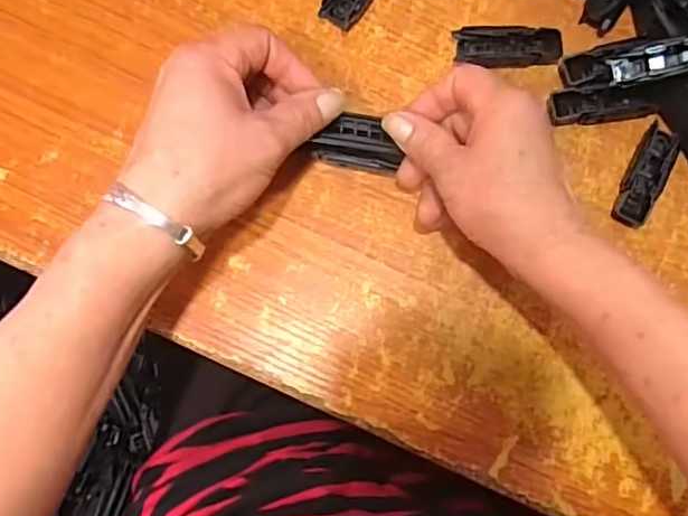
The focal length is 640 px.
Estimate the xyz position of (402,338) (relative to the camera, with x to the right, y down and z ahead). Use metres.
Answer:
(0.035, 0.047, 0.371)

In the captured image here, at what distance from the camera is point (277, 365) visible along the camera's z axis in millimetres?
367

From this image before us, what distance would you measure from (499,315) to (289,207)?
140 mm

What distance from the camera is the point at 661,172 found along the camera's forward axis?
1.218 feet

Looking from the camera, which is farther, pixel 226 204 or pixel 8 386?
pixel 226 204

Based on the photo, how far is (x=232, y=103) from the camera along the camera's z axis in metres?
0.305

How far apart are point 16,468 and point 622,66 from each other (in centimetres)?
37.8

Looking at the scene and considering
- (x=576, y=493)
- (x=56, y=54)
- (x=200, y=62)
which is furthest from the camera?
(x=56, y=54)

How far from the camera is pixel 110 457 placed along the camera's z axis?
25.17 inches

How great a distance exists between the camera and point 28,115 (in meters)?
0.389

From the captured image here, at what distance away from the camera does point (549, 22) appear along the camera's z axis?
0.401 meters

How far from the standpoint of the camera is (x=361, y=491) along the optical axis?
39.7 cm

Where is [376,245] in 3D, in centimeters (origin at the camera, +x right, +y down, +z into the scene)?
(2.0, -0.7, 37.9)

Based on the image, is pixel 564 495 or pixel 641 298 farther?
pixel 564 495

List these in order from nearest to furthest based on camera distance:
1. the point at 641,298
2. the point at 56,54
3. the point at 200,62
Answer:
the point at 641,298, the point at 200,62, the point at 56,54

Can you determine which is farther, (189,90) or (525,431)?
(525,431)

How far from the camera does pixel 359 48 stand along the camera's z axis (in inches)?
15.75

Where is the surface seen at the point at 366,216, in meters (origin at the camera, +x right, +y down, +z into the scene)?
(0.014, -0.025, 0.382)

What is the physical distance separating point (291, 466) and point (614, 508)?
20.2 centimetres

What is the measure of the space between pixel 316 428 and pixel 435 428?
4.14 inches

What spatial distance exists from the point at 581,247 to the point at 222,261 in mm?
201

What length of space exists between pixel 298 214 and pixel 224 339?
3.29 inches

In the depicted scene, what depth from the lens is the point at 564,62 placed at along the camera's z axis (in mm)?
390
